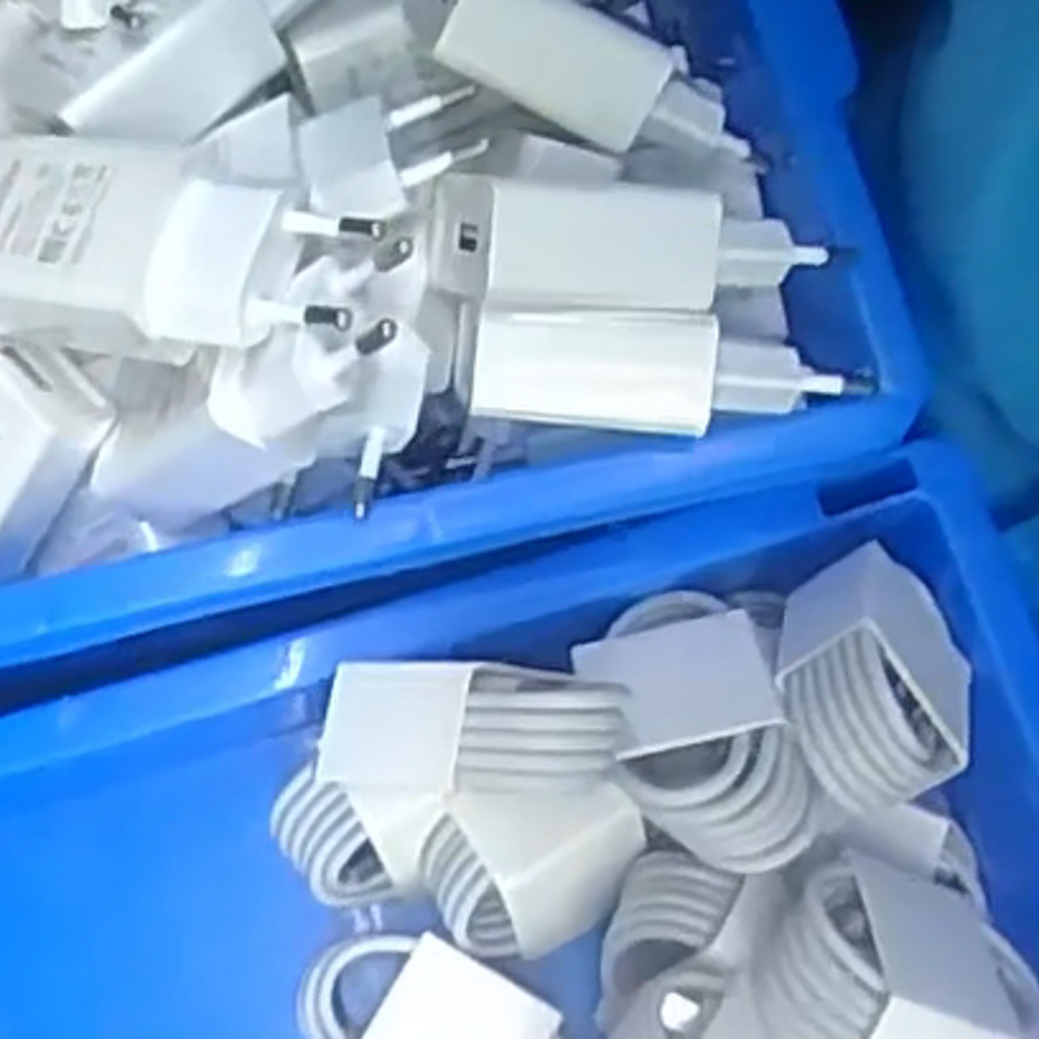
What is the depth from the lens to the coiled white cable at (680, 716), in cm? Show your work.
Edge pixels: (651, 596), (757, 874)
Actual size across the line of sight ≈ 6.3 cm
Apparent size = √((757 − 651)² + (874 − 596)²) = 298 px
Focal length ≈ 1530 px
Depth = focal length × actual size ÷ apparent size = 1530 × 6.3 ÷ 298 = 32.3 cm
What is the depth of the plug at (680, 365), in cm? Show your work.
Edge pixels: (473, 355), (847, 387)
Actual size across the line of sight ≈ 7.4 cm
Apparent size = √((847 − 473)² + (387 − 355)²) = 375 px
Depth = focal length × actual size ÷ apparent size = 1530 × 7.4 ÷ 375 = 30.2 cm
